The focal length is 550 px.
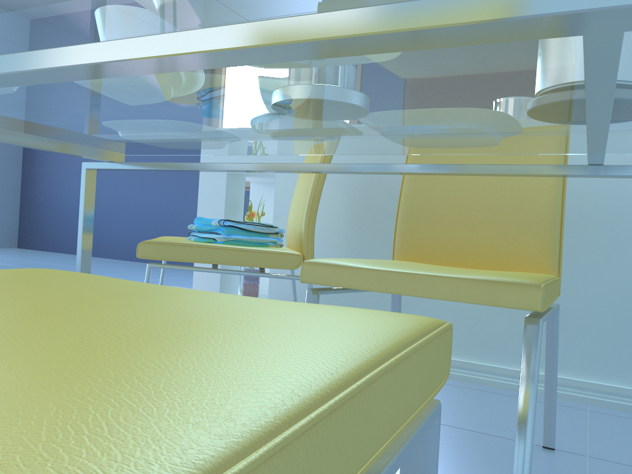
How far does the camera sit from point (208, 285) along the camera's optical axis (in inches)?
82.6

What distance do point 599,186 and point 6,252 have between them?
5.37m

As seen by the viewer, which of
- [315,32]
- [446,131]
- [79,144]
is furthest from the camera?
[79,144]

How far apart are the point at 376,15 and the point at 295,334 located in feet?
0.56

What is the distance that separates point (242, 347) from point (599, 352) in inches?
59.8

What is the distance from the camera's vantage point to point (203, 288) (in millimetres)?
2107

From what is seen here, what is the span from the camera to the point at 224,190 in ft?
6.79

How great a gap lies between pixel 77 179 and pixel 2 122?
199 inches

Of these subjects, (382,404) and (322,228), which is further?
(322,228)

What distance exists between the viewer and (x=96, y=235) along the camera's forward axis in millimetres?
5457

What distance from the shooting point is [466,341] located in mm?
1658

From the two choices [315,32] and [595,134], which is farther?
[595,134]

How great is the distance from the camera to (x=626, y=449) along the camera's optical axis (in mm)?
1188

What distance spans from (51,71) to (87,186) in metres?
0.94

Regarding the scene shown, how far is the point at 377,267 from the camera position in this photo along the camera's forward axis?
88 centimetres

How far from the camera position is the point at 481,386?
5.31ft

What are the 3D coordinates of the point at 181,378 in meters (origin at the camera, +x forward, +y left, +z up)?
(0.19, 0.05, -0.05)

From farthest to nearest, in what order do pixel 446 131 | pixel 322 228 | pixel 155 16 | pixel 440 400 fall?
pixel 322 228
pixel 440 400
pixel 446 131
pixel 155 16

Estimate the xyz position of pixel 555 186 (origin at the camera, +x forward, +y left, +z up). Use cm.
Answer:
(111, -48, 10)

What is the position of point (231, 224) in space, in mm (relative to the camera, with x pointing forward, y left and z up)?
(1353, 208, 30)

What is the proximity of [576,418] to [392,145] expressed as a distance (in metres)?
0.94

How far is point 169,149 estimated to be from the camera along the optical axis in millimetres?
1134
